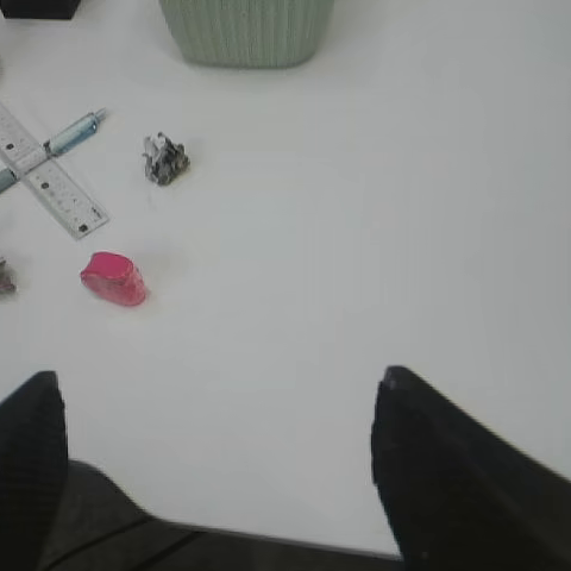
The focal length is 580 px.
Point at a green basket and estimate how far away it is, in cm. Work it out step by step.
Position in the image: (215, 32)
Opposite edges: (171, 33), (324, 33)
Span in the image = 324 - 171 = 153 px
Real span: about 12.7 cm
Depth = focal length * real span / span in the image = 580 * 12.7 / 153 = 48.1 cm
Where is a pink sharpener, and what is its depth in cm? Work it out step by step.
Position in the image: (110, 276)
Opposite edges: (90, 262), (144, 297)
Span in the image = sqrt((144 - 90)^2 + (297 - 262)^2) = 64 px
Real span: about 4.1 cm
Depth = focal length * real span / span in the image = 580 * 4.1 / 64 = 37.2 cm
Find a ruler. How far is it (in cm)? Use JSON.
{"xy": [75, 211], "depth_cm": 43.3}
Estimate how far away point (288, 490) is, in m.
0.315
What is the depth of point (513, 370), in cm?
34.1
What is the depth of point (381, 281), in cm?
38.1
